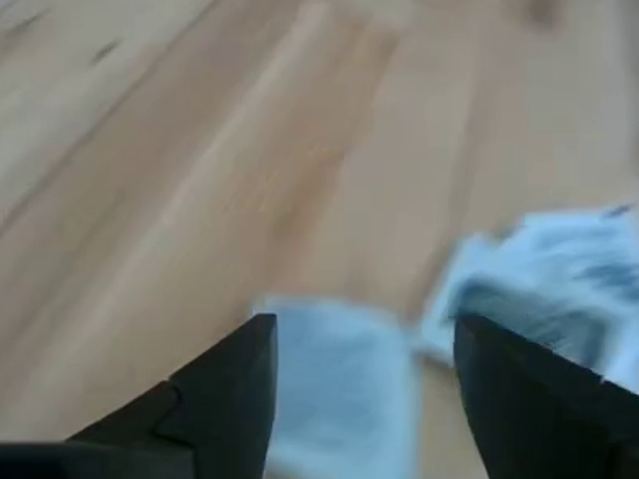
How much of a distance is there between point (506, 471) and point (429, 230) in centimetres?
11.8

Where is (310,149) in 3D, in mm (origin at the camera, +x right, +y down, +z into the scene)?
(-3, -33, 197)

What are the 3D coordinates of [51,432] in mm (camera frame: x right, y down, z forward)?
(-60, 44, 118)

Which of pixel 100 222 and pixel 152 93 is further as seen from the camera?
pixel 152 93

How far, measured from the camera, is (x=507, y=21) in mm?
313

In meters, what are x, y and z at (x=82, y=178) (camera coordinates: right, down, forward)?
(-0.071, -0.018, 0.158)

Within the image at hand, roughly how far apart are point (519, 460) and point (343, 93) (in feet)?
0.570

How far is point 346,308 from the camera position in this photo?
0.525 ft

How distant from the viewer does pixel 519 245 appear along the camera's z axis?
19.8 centimetres

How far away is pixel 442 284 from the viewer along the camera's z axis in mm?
170

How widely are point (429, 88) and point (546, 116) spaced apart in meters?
0.067

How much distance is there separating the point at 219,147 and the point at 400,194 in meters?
0.068

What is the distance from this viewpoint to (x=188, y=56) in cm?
20.5

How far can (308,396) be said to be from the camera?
0.141 metres

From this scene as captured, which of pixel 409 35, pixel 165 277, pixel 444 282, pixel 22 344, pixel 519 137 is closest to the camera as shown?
pixel 22 344

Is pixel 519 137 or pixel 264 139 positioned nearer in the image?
pixel 264 139

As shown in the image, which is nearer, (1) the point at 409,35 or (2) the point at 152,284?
(2) the point at 152,284

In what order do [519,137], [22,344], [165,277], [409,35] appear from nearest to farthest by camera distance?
1. [22,344]
2. [165,277]
3. [519,137]
4. [409,35]

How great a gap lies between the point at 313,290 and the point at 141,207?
2.28 inches

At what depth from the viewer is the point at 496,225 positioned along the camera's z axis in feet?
0.675

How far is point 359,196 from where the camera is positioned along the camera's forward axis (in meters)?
0.191

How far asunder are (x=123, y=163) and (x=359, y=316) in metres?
0.088

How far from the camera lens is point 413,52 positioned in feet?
0.850
